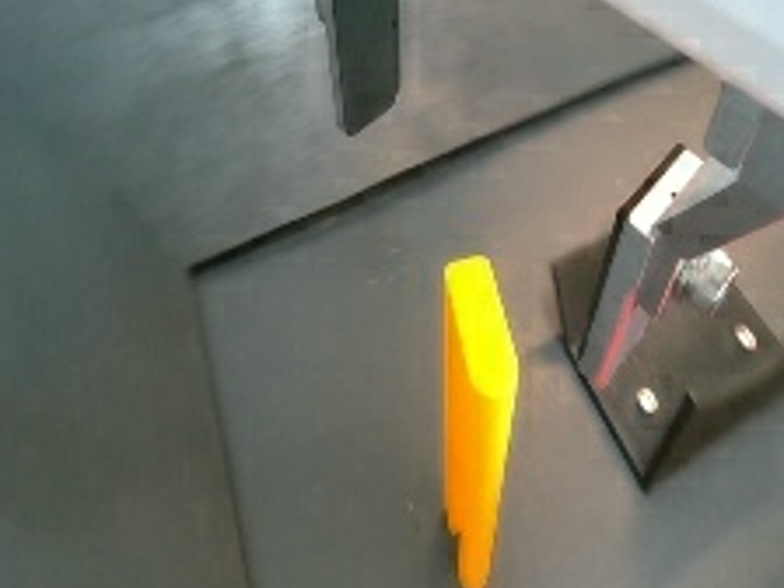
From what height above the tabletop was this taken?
29cm
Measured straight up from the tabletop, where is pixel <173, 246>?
2cm
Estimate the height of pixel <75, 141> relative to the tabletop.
6cm
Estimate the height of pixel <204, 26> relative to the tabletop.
8cm
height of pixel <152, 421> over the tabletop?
4cm
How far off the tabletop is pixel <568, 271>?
3cm
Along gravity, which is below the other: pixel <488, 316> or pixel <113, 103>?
Pixel <113, 103>
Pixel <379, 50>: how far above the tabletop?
19cm
